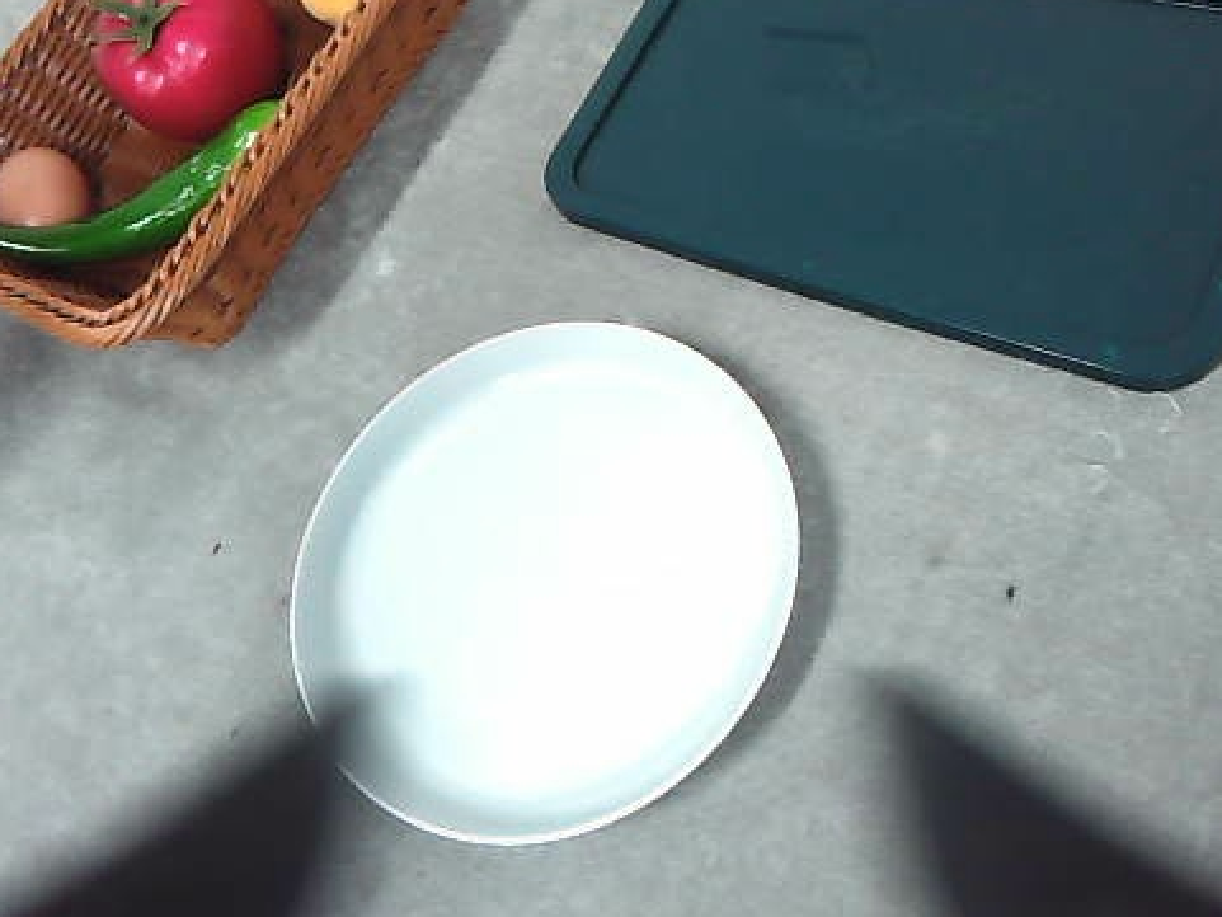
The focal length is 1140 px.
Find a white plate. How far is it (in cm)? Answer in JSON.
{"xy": [552, 572], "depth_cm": 40.6}
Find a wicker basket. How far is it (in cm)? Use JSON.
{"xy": [384, 44], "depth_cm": 50.9}
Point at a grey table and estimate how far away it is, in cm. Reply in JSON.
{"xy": [1108, 590], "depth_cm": 34.9}
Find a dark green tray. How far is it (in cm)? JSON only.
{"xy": [969, 130], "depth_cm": 43.3}
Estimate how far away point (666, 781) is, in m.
0.350
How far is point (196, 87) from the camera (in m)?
0.514
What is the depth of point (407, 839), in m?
0.385
